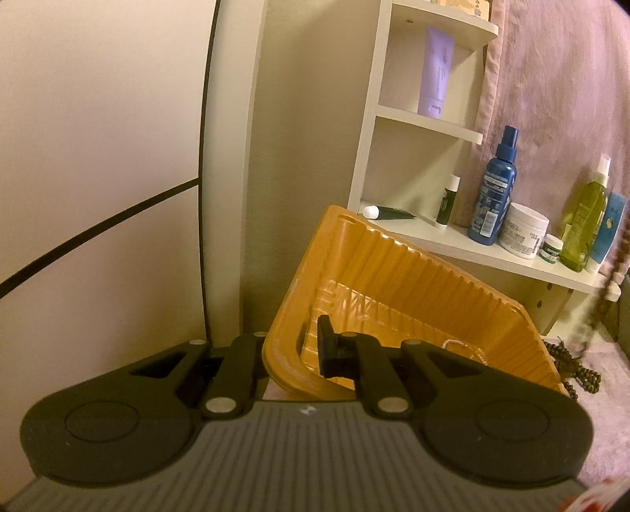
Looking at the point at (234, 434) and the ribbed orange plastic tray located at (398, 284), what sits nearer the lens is the point at (234, 434).
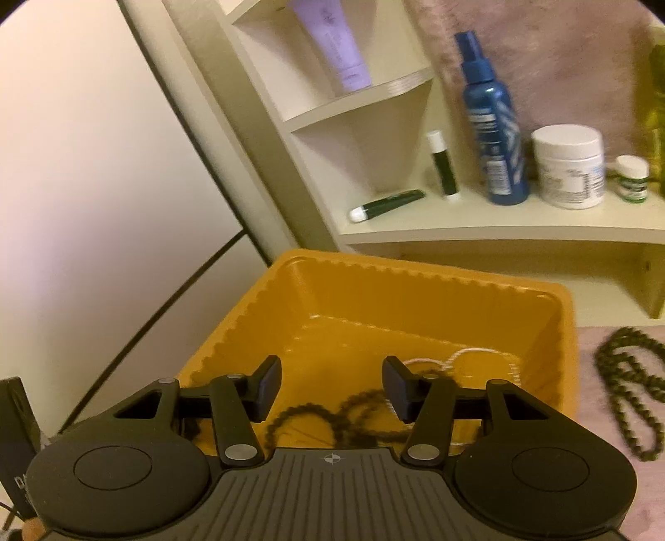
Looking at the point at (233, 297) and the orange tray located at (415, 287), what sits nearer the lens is the orange tray located at (415, 287).
